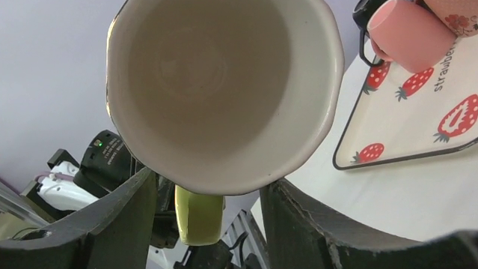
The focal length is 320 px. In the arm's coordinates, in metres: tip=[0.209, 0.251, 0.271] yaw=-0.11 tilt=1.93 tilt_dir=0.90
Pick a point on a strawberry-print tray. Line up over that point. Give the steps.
Strawberry-print tray: at (426, 113)
Where the gripper would land: below the picture
Error right in the picture ≈ 0.156 m
Error up in the picture ≈ 0.292 m
Picture right, in the arm's axes = (cos(yaw), sin(yaw)) = (cos(-0.11), sin(-0.11)) = (0.994, -0.110)
Picture up, in the arm's axes = (-sin(yaw), cos(yaw)) = (0.110, 0.994)
Move = error right · picture right + error up · picture up = 0.156 · (0.994, -0.110) + 0.292 · (0.110, 0.994) = (0.187, 0.273) m
Target = tip + move = (0.209, 0.251) + (0.187, 0.273) = (0.396, 0.524) m
Distance to move = √(0.187² + 0.273²) = 0.331 m
Lined up already (within 0.02 m)? 0.331 ≥ 0.02, so no
